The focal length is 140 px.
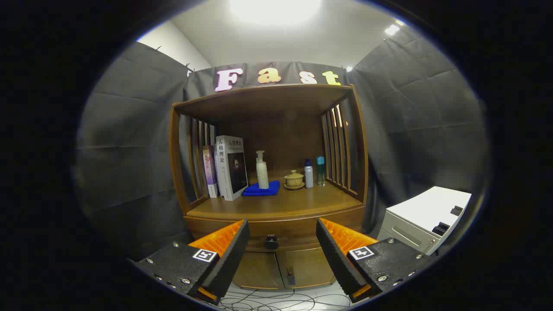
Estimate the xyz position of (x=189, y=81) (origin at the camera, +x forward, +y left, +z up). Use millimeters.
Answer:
(1024, 952, 962)

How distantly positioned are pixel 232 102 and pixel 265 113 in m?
0.207

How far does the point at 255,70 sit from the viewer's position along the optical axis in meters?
1.197

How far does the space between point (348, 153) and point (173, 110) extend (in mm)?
569

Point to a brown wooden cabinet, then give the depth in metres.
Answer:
(276,211), 0.367 metres

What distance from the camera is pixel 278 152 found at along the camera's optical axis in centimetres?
68.5

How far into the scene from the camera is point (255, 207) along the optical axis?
41.1cm

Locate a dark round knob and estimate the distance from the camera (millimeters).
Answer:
[271,242], 295 millimeters

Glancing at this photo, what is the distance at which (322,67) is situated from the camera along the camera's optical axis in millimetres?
1227

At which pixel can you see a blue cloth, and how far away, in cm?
[261, 188], 53.1 cm

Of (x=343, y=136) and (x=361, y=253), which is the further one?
(x=343, y=136)

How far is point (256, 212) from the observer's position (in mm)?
372

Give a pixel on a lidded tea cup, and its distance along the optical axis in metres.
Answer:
[294,179], 0.557 metres

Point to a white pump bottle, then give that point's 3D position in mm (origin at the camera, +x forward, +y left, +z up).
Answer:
[262,170], at (576, 74, -43)

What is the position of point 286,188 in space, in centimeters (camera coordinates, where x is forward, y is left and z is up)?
(58.8, -2.5, -13.2)

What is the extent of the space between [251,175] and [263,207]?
310 mm

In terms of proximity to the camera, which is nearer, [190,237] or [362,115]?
[362,115]

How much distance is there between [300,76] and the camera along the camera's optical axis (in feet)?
3.996

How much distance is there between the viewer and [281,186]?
616 millimetres

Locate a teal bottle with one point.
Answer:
[320,170]

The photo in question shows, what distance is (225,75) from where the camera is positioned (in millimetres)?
1149

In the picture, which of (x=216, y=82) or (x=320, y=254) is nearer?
(x=320, y=254)

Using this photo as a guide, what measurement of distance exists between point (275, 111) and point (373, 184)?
1.084 m
